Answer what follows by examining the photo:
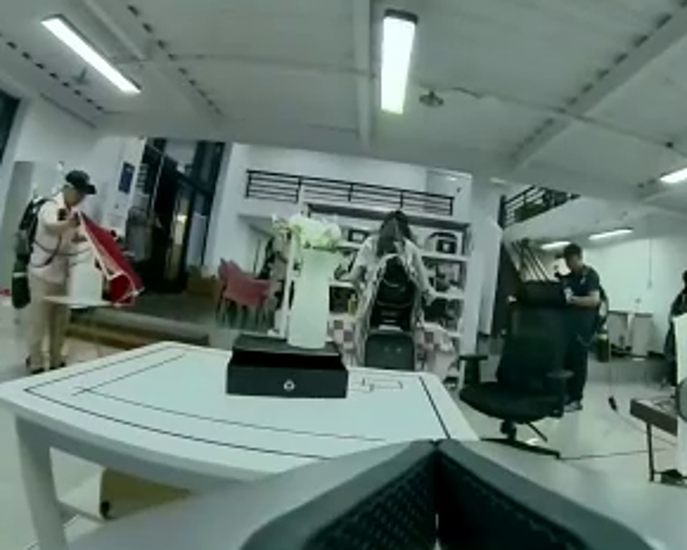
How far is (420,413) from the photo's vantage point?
25.99 inches

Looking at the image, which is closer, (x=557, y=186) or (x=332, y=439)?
(x=332, y=439)

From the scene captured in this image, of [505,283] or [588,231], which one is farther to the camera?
[505,283]

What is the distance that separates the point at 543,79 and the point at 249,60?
2645 mm

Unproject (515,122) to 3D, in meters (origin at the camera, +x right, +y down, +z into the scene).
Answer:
(1.746, -1.652, 3.286)

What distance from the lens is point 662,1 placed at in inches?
49.50

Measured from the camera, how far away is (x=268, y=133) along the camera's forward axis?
455.6cm

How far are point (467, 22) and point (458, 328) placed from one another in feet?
10.340

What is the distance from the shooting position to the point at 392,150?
439.7 centimetres

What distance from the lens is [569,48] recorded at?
199.6cm

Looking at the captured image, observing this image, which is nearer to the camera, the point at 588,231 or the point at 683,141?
the point at 683,141

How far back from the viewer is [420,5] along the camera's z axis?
2.053m

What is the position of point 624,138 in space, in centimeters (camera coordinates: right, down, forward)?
(290.5, -150.5, 288.1)

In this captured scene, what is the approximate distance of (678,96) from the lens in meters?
1.944

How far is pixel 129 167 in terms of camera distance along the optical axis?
5.340 metres

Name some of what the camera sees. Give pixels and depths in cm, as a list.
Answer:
- black box (287,371): 70.6 cm
- white table (162,416): 54.9 cm

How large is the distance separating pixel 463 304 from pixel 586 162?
244.6cm

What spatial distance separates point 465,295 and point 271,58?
3.238 metres
